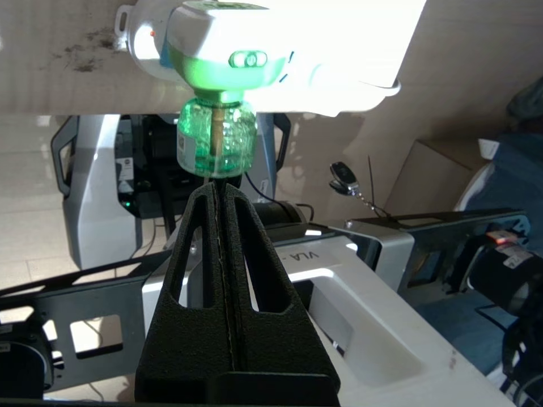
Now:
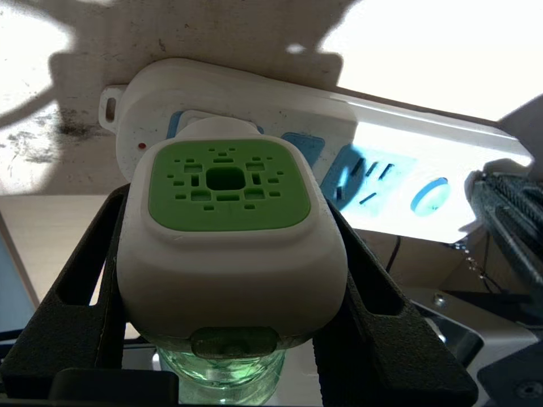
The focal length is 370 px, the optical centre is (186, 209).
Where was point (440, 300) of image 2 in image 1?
[349, 223]
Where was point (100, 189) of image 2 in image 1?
[121, 98]
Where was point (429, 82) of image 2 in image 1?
[319, 15]
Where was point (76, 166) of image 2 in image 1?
[108, 76]
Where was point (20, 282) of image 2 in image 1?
out of view
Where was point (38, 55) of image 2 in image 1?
out of view
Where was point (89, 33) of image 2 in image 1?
out of view
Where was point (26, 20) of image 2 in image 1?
out of view
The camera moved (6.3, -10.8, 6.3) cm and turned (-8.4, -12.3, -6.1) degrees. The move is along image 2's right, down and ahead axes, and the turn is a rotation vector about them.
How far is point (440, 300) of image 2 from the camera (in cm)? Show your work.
In image 1: (349, 223)
Lens distortion: small
With the camera's turn undone = (349, 223) rotated by (8.4, 12.3, 6.1) degrees = (456, 191)
Parallax in y = 191 - 300 = -109 px
Pixels from centre = 191 - 209 = -18 px
Depth = (focal length * move down - pixels from centre * move ahead) / parallax = (370 * (-10.8) - (-18) * 6.3) / (-109) = (-3996 - (-113.4)) / (-109) = -3882.6 / (-109) = 35.6 cm
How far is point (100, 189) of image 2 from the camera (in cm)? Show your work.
In image 1: (121, 98)
Lens distortion: small
With the camera's turn undone = (121, 98) rotated by (8.4, 12.3, 6.1) degrees = (215, 35)
Parallax in y = 35 - 189 = -154 px
Pixels from centre = 35 - 209 = -174 px
Depth = (focal length * move down - pixels from centre * move ahead) / parallax = (370 * (-10.8) - (-174) * 6.3) / (-154) = (-3996 - (-1096.2)) / (-154) = -2899.8 / (-154) = 18.8 cm
